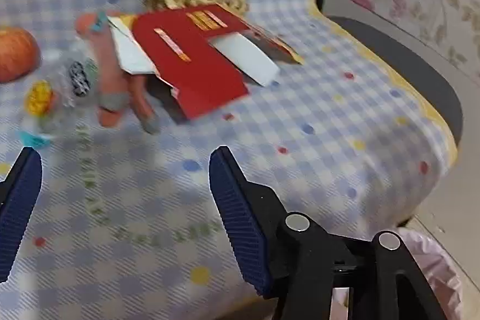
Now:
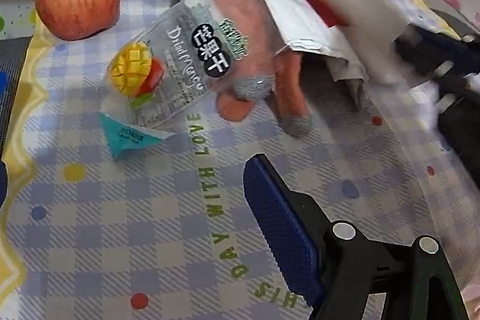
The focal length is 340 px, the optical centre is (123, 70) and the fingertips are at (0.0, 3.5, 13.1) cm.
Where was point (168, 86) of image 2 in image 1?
[57, 106]
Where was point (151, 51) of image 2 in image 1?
[49, 85]
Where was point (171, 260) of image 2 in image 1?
[59, 216]
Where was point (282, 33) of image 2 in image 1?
[121, 63]
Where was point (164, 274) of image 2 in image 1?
[55, 225]
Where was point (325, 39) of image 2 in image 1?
[153, 64]
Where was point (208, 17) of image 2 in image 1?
[80, 57]
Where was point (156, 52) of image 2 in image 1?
[52, 85]
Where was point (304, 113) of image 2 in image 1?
[151, 116]
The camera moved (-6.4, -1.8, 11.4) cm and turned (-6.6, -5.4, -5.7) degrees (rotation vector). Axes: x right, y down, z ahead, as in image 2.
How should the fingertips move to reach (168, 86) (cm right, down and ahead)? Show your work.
Same point in image 1: (57, 106)
Lens distortion: small
Without the rotation = (57, 106) rotated by (6.6, 5.4, 5.7) degrees = (89, 61)
Disparity in x = 89 − 168 = -79 px
Pixels from centre = 89 − 123 = -34 px
Depth = (focal length × move right − pixels from centre × move ahead) ÷ disparity = (340 × (-6.4) − (-34) × 11.4) ÷ (-79) = (-2176 − (-387.6)) ÷ (-79) = -1788.4 ÷ (-79) = 22.6 cm
Right of the camera = (x − centre x) × depth ÷ focal length = (168 − 123) × 22.6 ÷ 340 = 3.0 cm
Down from the camera = (y − centre y) × depth ÷ focal length = (86 − 70) × 22.6 ÷ 340 = 1.1 cm
Offset = (right, down, depth) − fingertips = (3.0, 1.1, 22.6) − (0.0, 3.5, 13.1) = (3.0, -2.4, 9.5) cm
Would the fingertips close on that exact spot? no
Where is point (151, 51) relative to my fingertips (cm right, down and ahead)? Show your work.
Same point in image 1: (49, 85)
Lens distortion: small
Without the rotation = (49, 85) rotated by (6.6, 5.4, 5.7) degrees = (83, 40)
Disparity in x = 83 − 151 = -68 px
Pixels from centre = 83 − 123 = -40 px
Depth = (focal length × move right − pixels from centre × move ahead) ÷ disparity = (340 × (-6.4) − (-40) × 11.4) ÷ (-68) = (-2176 − (-456)) ÷ (-68) = -1720 ÷ (-68) = 25.3 cm
Right of the camera = (x − centre x) × depth ÷ focal length = (151 − 123) × 25.3 ÷ 340 = 2.1 cm
Down from the camera = (y − centre y) × depth ÷ focal length = (51 − 70) × 25.3 ÷ 340 = -1.4 cm
Offset = (right, down, depth) − fingertips = (2.1, -1.4, 25.3) − (0.0, 3.5, 13.1) = (2.1, -4.9, 12.2) cm
Would the fingertips close on that exact spot? no
